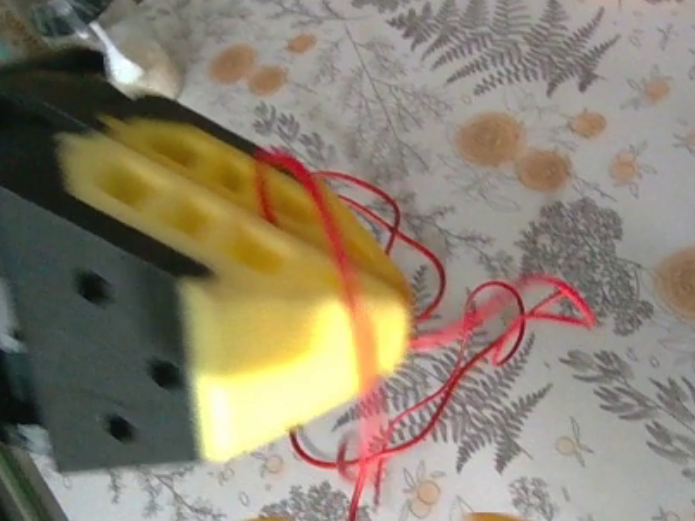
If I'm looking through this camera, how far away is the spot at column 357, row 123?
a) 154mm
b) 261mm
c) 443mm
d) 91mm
c)

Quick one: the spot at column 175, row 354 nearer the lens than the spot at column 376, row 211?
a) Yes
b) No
a)

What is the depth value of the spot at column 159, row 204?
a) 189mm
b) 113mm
b)

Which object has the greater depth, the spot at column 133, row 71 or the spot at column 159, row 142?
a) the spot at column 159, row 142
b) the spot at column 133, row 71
b)

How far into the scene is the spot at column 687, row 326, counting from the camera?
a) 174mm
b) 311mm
b)

